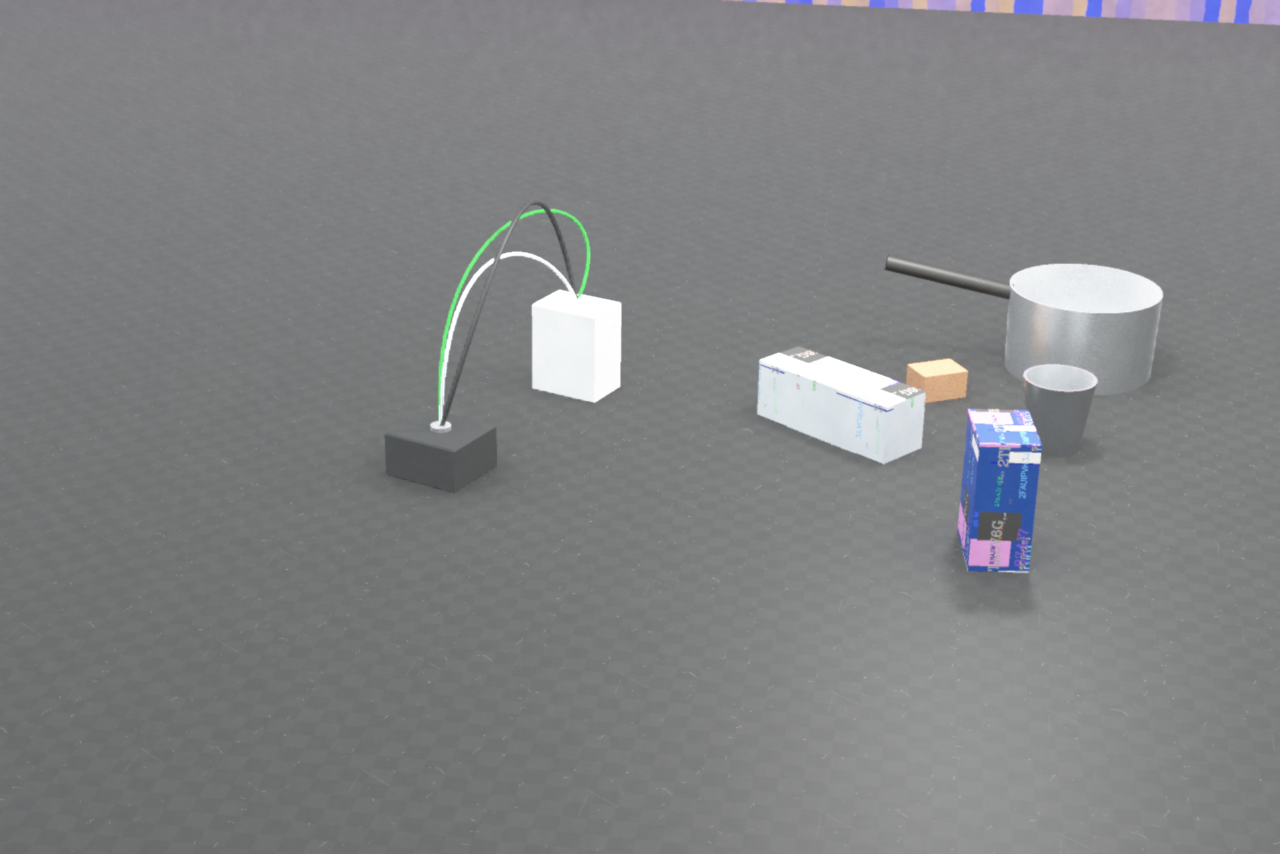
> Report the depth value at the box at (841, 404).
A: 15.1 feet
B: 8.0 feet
B
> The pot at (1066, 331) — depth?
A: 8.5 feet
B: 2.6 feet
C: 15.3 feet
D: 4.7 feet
A
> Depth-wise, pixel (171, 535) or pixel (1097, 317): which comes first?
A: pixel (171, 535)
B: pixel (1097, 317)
A
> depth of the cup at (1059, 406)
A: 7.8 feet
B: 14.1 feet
A
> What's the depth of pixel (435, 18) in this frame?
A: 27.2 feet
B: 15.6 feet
B
